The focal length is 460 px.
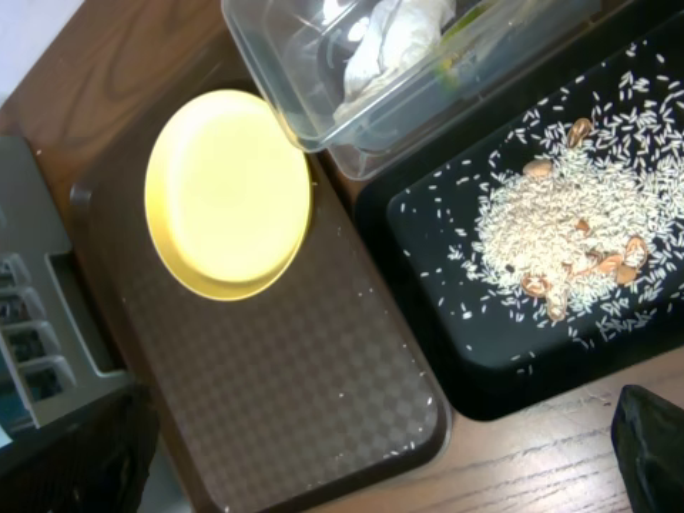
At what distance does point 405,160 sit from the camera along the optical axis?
35.6 cm

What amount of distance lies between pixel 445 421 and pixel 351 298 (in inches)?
4.79

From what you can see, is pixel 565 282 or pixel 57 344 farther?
pixel 57 344

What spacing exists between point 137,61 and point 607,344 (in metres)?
0.503

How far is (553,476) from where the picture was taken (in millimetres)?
323

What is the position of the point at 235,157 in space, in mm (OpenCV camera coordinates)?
(-95, -90, 429)

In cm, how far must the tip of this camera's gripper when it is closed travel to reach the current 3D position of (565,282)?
25.8

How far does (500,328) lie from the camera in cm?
33.2

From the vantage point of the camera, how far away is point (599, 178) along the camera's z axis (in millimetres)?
293

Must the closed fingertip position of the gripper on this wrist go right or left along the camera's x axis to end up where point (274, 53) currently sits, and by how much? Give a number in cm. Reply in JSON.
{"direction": "left", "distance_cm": 5.3}

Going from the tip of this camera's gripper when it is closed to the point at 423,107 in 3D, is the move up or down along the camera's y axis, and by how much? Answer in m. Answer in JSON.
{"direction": "up", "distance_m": 0.142}

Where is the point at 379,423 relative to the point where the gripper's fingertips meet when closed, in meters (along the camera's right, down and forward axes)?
(0.024, 0.105, 0.289)

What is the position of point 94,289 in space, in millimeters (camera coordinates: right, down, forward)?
(-272, 37, 534)

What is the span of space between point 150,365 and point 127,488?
0.449 metres

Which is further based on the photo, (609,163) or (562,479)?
(562,479)

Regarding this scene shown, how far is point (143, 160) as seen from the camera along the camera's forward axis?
48.7 cm

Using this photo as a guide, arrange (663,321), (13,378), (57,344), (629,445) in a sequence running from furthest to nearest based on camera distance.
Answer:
1. (57,344)
2. (13,378)
3. (663,321)
4. (629,445)

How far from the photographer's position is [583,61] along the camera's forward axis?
0.294 m

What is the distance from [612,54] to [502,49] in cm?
7.2

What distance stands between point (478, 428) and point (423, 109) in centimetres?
24.3

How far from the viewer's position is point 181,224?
1.522ft

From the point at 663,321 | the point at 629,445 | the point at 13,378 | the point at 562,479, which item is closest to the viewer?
the point at 629,445

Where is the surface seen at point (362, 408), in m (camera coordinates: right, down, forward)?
(0.018, 0.128, 0.389)

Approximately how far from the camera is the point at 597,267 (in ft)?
0.973

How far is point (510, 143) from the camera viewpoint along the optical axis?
12.59 inches

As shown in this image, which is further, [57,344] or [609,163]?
[57,344]

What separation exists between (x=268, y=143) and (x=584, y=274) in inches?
10.86
